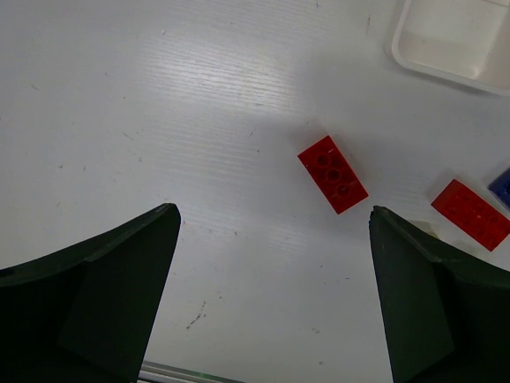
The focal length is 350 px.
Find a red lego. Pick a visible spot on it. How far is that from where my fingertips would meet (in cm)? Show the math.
Where the fingertips would meet: pixel (268, 213), depth ≈ 14.9 cm
Red lego: pixel (322, 160), depth ≈ 29.4 cm
Forward = object depth - fingertip depth = 29.4 - 14.9 = 14.5 cm
Right of the fingertips ≈ 4.0 cm
Down from the fingertips ≈ -2.9 cm
Distance = sqrt(forward^2 + right^2 + down^2) = sqrt(14.5^2 + 4.0^2 + (-2.9)^2) = 15.3 cm
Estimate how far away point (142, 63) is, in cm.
30.3
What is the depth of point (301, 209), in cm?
32.6
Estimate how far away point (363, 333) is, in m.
0.353
